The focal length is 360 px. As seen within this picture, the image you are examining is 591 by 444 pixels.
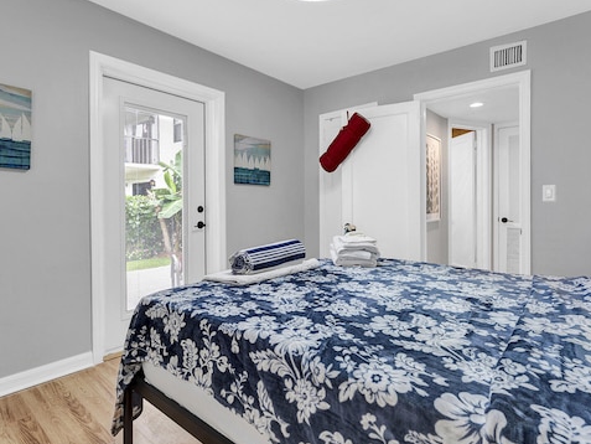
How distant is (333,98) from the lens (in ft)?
13.0

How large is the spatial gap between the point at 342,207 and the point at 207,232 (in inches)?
55.8

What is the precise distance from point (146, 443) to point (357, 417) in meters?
1.26

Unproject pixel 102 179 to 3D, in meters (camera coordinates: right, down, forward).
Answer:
(-1.33, -0.30, 2.50)

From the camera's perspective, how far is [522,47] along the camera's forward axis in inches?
110

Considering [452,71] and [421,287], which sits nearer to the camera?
[421,287]

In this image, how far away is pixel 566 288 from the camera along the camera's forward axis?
164 centimetres

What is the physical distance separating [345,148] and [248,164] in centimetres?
99

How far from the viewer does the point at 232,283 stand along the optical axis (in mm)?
1756

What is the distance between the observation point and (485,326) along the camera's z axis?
1.19m

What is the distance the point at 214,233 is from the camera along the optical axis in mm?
3294

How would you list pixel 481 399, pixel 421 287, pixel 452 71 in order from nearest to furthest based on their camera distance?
pixel 481 399, pixel 421 287, pixel 452 71

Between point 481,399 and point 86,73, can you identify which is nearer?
point 481,399

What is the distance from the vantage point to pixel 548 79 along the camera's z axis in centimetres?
270

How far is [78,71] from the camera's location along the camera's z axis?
236 cm

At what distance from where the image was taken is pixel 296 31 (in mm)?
2819

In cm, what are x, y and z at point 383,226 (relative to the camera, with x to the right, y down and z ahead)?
(86, 4, 353)

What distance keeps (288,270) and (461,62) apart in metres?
2.45

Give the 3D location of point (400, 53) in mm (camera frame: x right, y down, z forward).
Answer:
(955, -1525, 3237)

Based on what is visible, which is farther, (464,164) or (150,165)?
(464,164)

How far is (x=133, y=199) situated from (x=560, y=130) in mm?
3252

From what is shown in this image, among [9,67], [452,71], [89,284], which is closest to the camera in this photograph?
[9,67]

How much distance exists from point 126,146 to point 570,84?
3.31 m
